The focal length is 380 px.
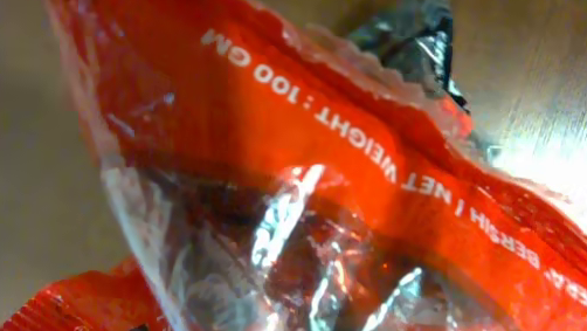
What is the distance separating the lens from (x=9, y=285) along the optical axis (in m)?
0.275

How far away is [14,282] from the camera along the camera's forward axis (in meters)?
0.274

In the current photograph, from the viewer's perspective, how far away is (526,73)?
25.3 cm

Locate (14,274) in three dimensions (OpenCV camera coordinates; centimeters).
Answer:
(-20.2, 7.9, 27.4)

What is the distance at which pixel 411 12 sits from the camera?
0.241 meters

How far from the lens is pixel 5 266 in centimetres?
27.4

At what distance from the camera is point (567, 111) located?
9.98 inches

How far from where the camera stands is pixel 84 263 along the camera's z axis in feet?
0.891

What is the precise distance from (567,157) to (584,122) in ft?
0.085

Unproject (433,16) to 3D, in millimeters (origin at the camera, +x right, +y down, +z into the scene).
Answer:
(88, -93, 237)

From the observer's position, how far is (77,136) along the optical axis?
0.268 meters

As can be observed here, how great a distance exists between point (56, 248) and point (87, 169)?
0.204ft

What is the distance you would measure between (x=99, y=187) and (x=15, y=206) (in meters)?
0.064

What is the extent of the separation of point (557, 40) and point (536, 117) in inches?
2.09

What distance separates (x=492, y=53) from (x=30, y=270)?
35.8 cm

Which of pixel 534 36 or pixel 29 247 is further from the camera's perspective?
pixel 29 247

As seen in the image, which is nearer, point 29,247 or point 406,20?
point 406,20

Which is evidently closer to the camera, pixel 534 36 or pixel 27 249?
pixel 534 36

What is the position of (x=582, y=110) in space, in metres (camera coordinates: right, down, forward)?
(0.197, -0.037, 0.253)

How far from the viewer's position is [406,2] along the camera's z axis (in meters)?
0.249

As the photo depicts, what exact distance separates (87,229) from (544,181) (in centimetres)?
32.2
